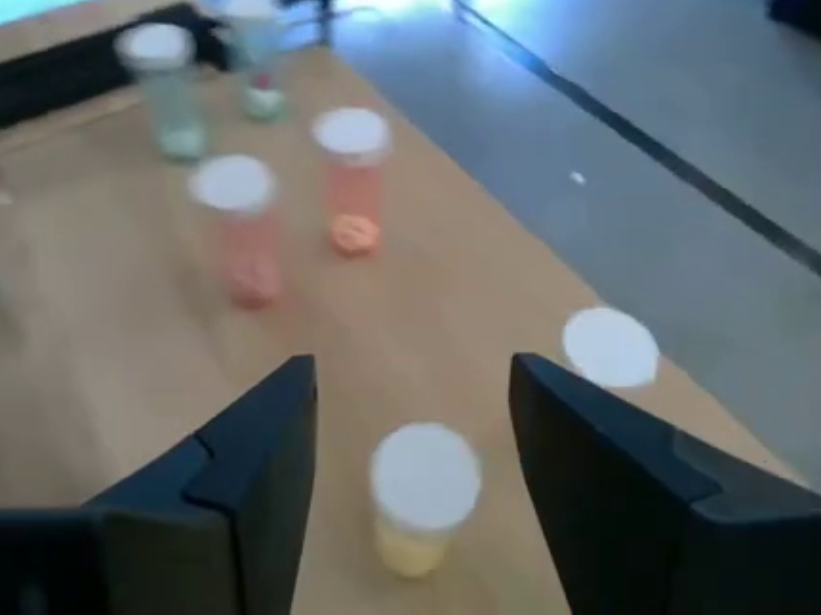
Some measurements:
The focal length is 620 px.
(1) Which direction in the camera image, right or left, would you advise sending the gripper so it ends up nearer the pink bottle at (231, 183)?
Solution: left
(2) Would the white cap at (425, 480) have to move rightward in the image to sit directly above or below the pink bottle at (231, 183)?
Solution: no
